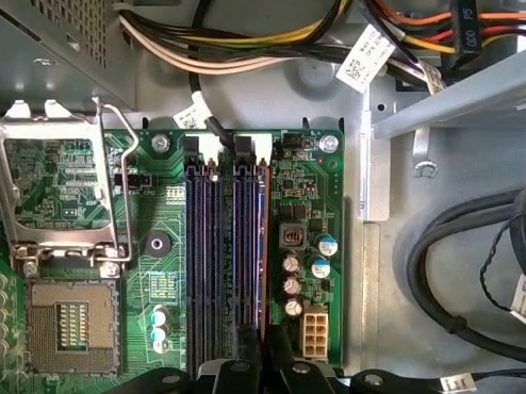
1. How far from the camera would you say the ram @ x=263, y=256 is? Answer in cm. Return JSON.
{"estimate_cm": 17.1}
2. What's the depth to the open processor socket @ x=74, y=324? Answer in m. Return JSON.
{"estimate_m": 0.184}
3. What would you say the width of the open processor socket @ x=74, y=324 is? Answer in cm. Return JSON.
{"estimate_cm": 4.0}
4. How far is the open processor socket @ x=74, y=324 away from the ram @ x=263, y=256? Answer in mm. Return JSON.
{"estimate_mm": 89}
